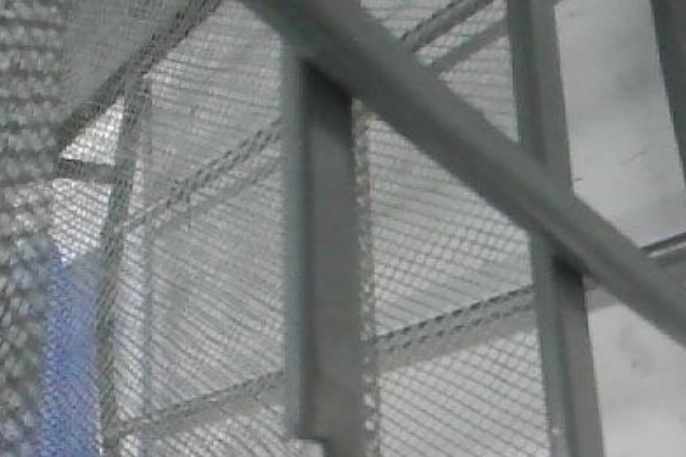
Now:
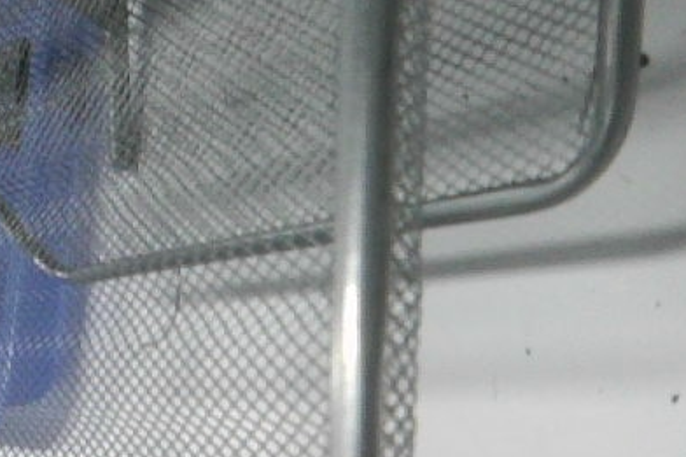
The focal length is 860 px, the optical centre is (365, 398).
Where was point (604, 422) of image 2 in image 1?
out of view
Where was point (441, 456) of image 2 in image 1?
out of view
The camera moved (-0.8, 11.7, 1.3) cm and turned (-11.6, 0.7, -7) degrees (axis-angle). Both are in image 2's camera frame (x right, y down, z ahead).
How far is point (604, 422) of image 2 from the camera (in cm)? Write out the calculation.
Match in image 1: out of view, so can't triangulate
Depth ≈ 20.5 cm
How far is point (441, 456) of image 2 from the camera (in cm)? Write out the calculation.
Match in image 1: out of view, so can't triangulate
Depth ≈ 23.7 cm
